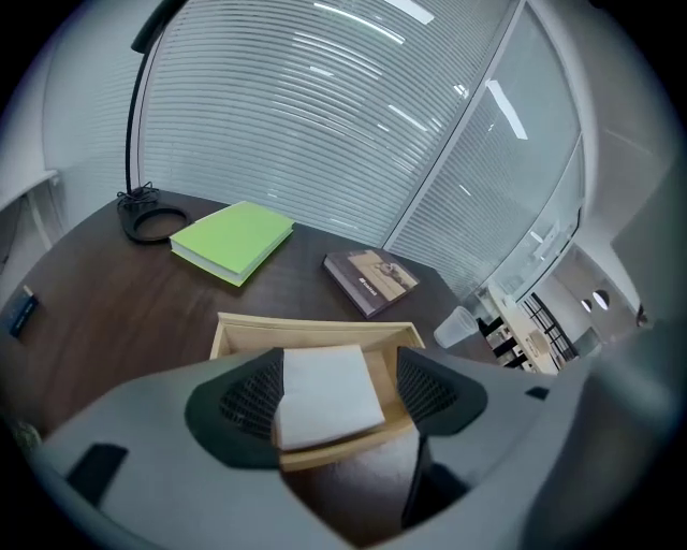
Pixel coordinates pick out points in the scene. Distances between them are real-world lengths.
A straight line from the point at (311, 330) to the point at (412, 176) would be 24.3 inches long.
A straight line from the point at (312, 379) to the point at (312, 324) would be 2.0 inches long.
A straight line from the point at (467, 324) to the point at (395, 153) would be 21.5 inches long.
